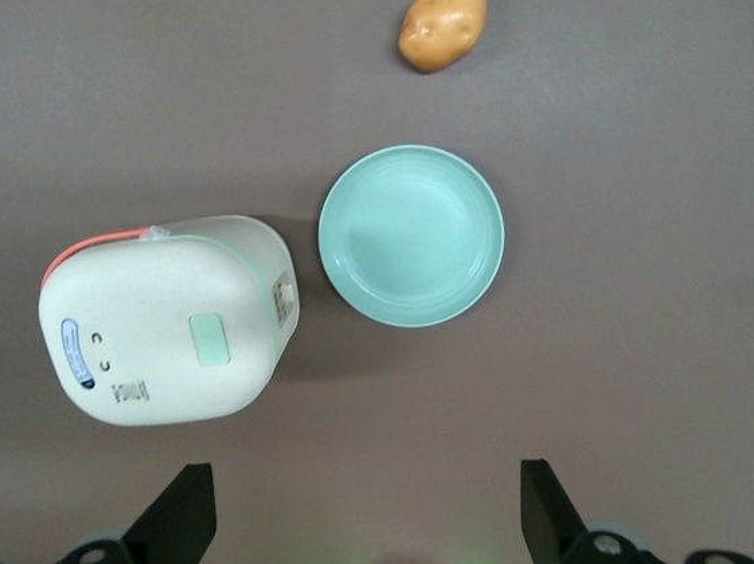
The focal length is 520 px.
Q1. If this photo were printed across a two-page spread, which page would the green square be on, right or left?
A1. left

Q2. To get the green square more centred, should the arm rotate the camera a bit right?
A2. no

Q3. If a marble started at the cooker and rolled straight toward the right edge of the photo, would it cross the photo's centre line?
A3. yes

